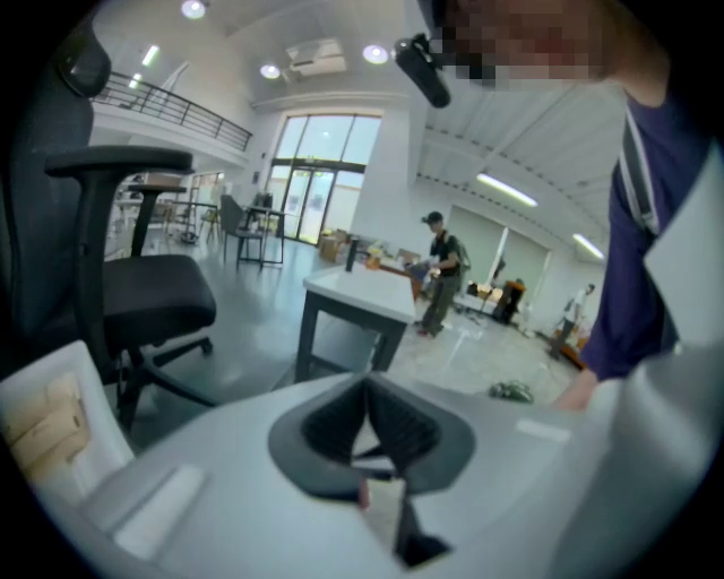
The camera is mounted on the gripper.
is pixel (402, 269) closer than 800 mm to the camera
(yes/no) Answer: No
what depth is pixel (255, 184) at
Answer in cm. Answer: 407.1
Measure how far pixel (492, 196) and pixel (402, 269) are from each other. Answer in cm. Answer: 334.4
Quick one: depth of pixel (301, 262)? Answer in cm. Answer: 263.3
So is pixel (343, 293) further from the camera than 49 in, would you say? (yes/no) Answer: No
